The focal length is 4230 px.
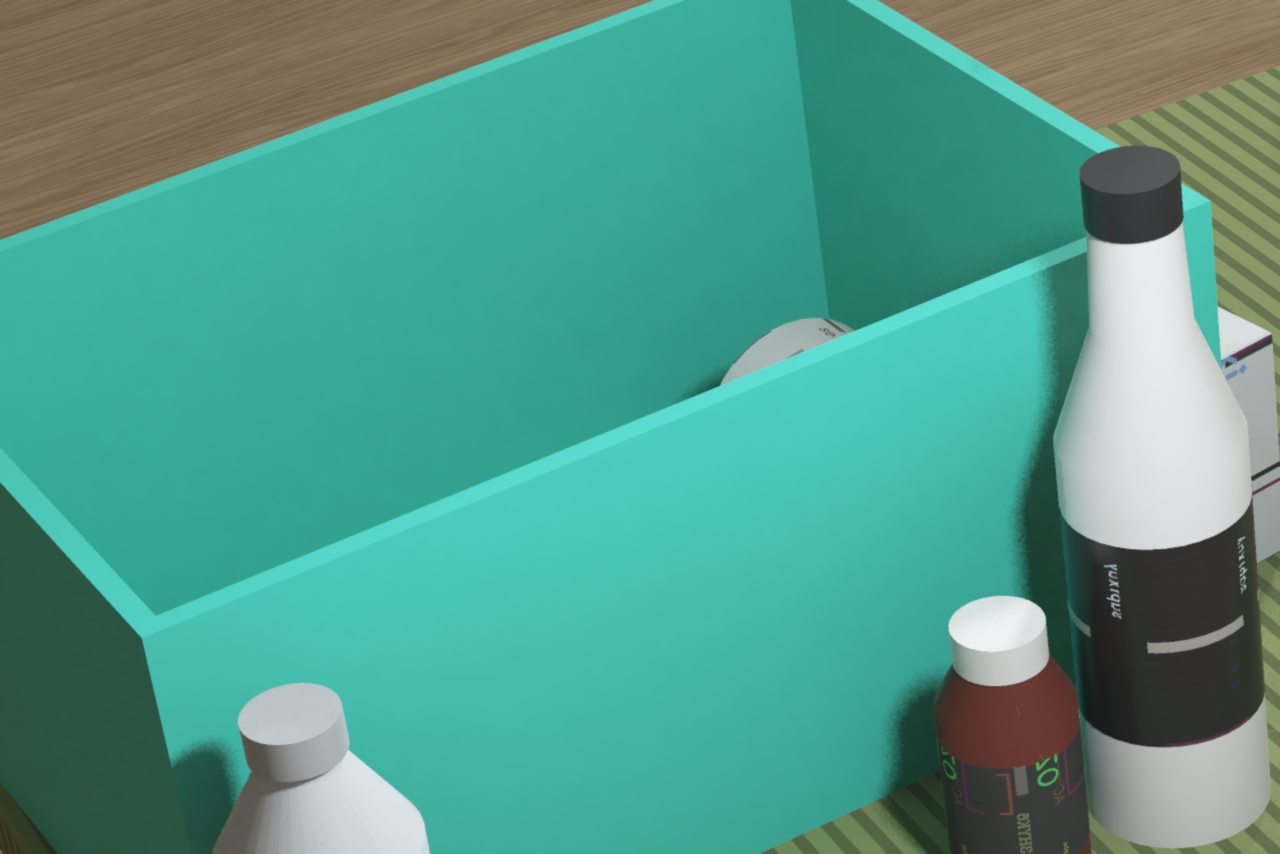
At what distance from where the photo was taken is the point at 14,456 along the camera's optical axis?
1.476 meters

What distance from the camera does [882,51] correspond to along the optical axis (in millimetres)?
1512

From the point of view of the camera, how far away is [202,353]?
1498 millimetres

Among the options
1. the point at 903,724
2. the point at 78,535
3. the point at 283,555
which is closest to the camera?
the point at 78,535

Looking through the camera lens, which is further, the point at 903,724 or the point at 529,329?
the point at 529,329

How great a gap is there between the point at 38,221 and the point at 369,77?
349 mm

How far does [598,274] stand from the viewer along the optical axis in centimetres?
157.0

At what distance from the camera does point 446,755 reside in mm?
1298

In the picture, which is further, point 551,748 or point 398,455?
point 398,455

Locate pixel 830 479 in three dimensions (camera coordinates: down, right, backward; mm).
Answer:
(17, 60, -1330)

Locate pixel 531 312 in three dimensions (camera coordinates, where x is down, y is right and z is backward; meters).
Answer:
(-0.042, -0.040, -1.562)

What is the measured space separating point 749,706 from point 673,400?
10.99 inches

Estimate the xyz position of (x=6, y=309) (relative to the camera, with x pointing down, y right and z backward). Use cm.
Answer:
(-4.0, -21.7, -145.1)

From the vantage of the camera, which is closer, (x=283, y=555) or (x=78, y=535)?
(x=78, y=535)

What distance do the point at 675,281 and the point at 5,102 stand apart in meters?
2.400

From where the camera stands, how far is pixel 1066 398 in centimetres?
130.4

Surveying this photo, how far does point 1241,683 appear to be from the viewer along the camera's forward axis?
133.1 centimetres

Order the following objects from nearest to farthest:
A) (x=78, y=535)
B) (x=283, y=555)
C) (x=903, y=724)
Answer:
(x=78, y=535)
(x=903, y=724)
(x=283, y=555)

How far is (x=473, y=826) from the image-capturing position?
4.314 feet

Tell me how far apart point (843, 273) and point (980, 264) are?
0.112 meters

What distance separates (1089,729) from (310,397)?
334 mm

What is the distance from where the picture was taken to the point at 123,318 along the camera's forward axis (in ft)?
4.842
